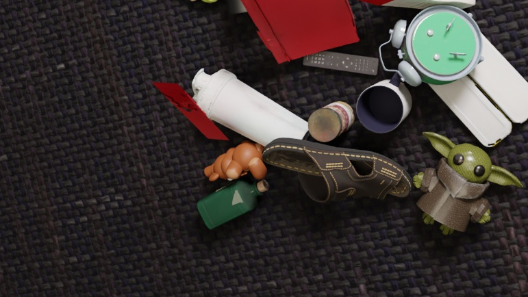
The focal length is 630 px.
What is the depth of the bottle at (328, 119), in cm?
108.2
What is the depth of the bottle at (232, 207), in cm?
115.9
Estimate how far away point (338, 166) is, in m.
1.016
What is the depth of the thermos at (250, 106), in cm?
113.0
